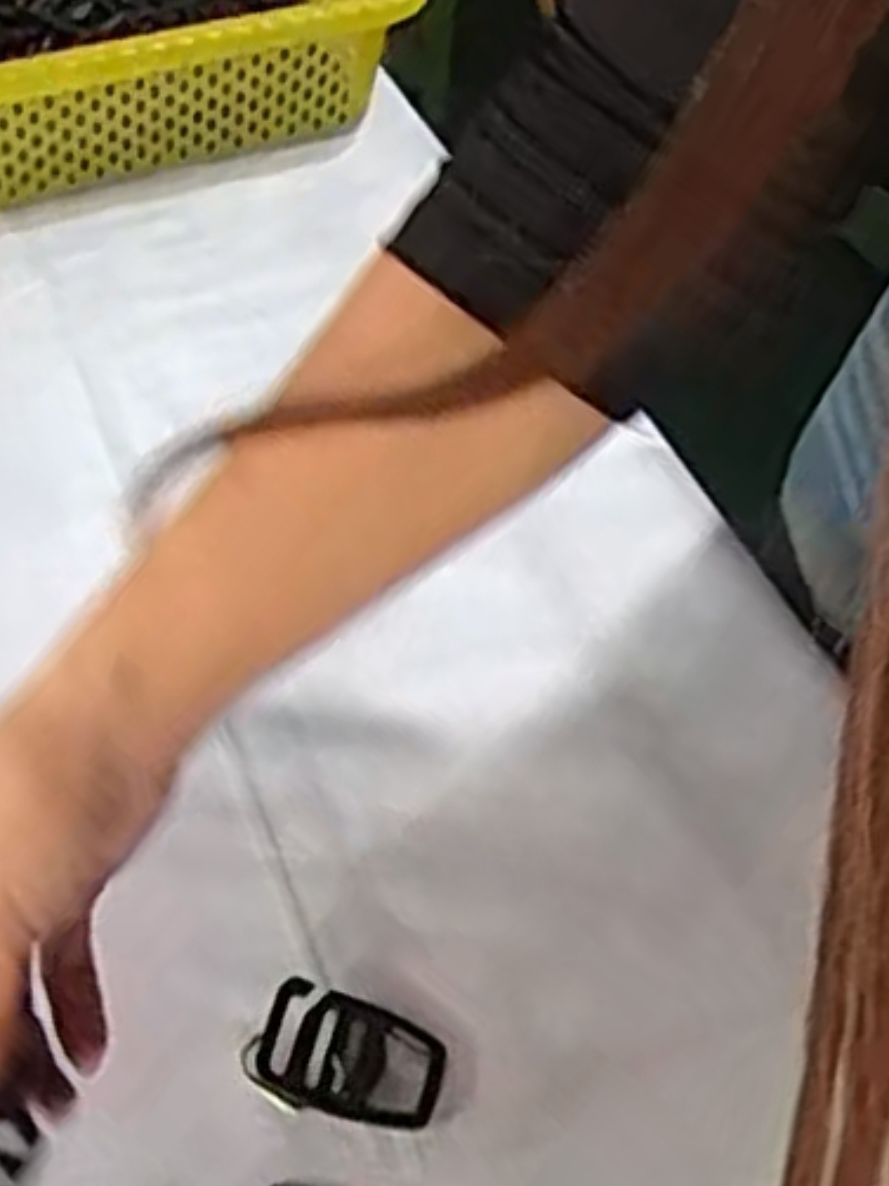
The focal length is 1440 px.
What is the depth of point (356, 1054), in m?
0.43
